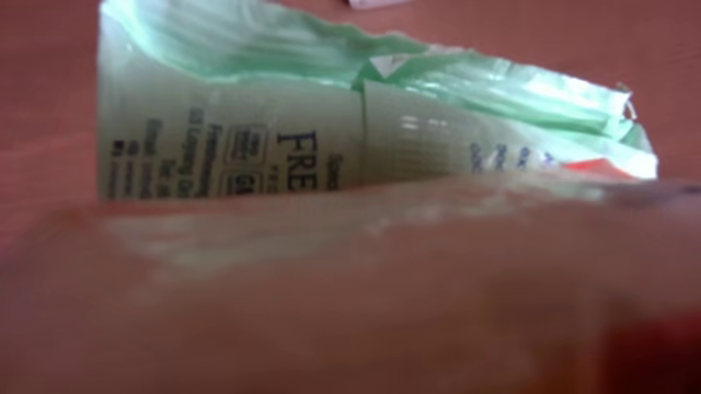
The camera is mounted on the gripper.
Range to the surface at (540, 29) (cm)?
About 42.5 centimeters.

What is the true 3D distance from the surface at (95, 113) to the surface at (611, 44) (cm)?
About 59.2 centimeters.

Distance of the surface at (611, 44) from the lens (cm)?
About 44.0 centimeters.

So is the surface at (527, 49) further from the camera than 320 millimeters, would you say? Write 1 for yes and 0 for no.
1

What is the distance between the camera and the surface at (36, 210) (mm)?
About 328 millimeters.

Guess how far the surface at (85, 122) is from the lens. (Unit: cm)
About 33.9 centimeters.

